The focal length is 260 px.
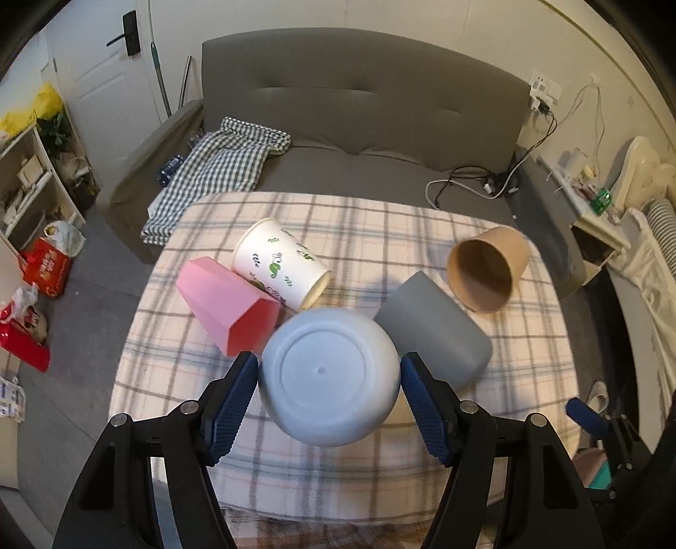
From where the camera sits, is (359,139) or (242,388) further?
(359,139)

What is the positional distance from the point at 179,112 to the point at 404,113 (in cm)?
82.0

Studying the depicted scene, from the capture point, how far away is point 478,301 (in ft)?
0.906

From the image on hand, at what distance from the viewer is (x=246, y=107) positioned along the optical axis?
2.327 feet

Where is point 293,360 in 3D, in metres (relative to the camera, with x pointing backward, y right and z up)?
(-0.105, -0.014, -0.030)

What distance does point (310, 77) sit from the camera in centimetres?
62.3

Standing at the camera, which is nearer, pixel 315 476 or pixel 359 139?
pixel 315 476

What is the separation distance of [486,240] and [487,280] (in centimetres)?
9.9

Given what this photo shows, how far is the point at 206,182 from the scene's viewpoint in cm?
63.0

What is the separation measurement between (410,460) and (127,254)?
128.2 centimetres

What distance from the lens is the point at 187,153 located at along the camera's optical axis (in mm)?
732

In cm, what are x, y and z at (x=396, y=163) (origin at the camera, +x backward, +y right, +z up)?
(-78.8, 23.3, 42.7)

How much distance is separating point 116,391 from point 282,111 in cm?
88.4

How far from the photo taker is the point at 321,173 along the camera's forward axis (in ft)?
2.383

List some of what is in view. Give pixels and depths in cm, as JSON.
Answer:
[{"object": "light blue cup", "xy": [330, 376], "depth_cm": 10.0}, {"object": "checked cloth", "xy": [220, 164], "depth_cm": 64.4}, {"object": "plaid-covered table", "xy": [507, 406], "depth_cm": 21.4}]

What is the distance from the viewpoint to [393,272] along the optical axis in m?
0.300

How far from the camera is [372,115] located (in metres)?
0.697

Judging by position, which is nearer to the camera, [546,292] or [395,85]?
[546,292]
